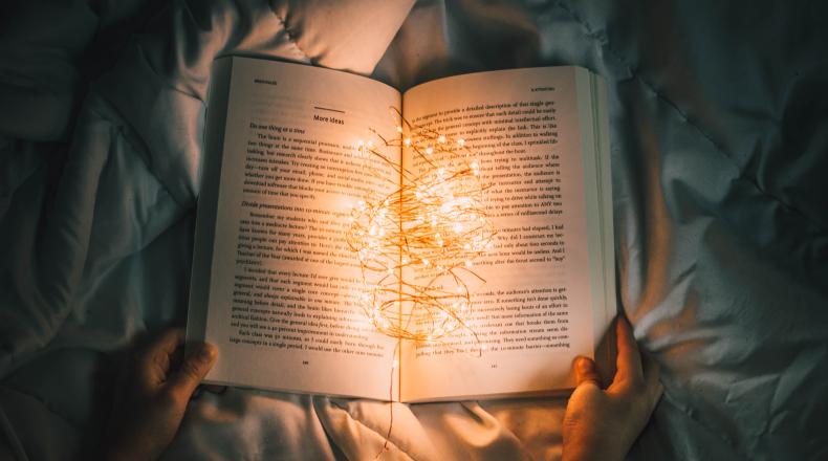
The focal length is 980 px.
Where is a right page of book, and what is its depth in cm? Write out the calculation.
Position in the image: (529, 234)
Endpoints: (514, 394), (526, 70)
Size in the image = √((526 - 514)² + (394 - 70)²) = 324 px
Real size ≈ 21.1 cm
Distance from the camera = focal length · real size / size in the image = 980 · 21.1 / 324 = 63.8 cm
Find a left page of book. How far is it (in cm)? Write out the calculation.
Position in the image: (288, 229)
Endpoints: (285, 63), (291, 390)
Size in the image = √((291 - 285)² + (390 - 63)²) = 327 px
Real size ≈ 21.3 cm
Distance from the camera = focal length · real size / size in the image = 980 · 21.3 / 327 = 63.8 cm
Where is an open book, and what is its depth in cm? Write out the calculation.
Position in the image: (316, 270)
Endpoints: (196, 229), (611, 233)
Size in the image = √((611 - 196)² + (233 - 229)²) = 415 px
Real size ≈ 27.0 cm
Distance from the camera = focal length · real size / size in the image = 980 · 27.0 / 415 = 63.8 cm
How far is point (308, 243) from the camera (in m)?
0.635
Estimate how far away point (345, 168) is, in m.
0.647
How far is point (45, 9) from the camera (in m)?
0.626
